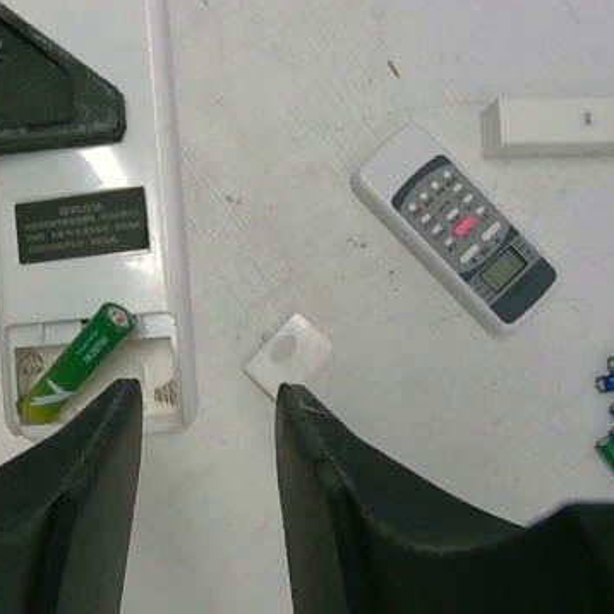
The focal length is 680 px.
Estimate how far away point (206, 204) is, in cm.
40.7
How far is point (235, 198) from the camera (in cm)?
40.8
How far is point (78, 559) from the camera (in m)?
0.080
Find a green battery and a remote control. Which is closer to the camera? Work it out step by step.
Green battery: pixel (110, 325), depth ≈ 17.1 cm
Remote control: pixel (422, 196), depth ≈ 39.3 cm
Depths: 17.1 < 39.3
Closer: green battery
